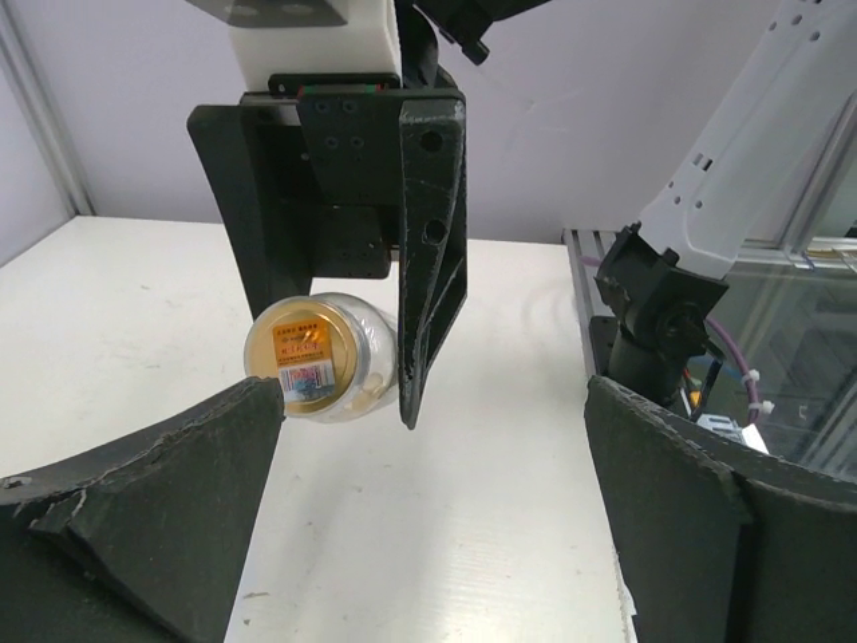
Left or right: which way must the jaws travel to line up with the sticker at [301, 342]? Answer: Left.
if the hand moves 40 millimeters straight ahead, does it still fall short of the sticker at [301, 342] Answer: No.
